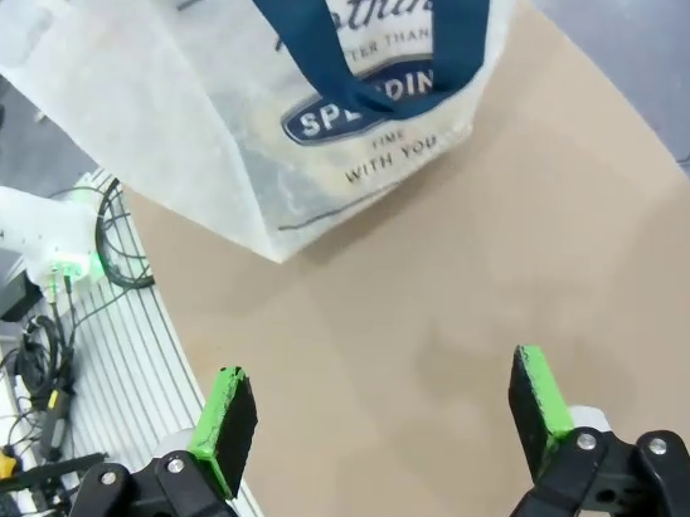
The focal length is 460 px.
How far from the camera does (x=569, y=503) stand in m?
0.065

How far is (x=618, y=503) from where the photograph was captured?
7.7 cm

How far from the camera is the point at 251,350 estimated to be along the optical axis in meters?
0.399

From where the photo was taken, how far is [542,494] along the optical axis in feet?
0.225

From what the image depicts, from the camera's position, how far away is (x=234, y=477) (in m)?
0.102

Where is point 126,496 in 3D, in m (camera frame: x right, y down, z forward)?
(-0.044, 0.049, 0.078)

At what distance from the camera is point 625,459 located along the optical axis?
3.09 inches

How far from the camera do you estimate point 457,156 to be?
365mm

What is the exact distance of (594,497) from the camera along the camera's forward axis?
0.077 meters

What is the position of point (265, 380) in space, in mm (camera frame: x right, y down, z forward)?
(-69, 107, 388)

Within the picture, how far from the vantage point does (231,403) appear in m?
0.111

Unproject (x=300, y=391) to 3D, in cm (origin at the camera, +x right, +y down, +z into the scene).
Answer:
(-3.7, 11.2, 37.3)
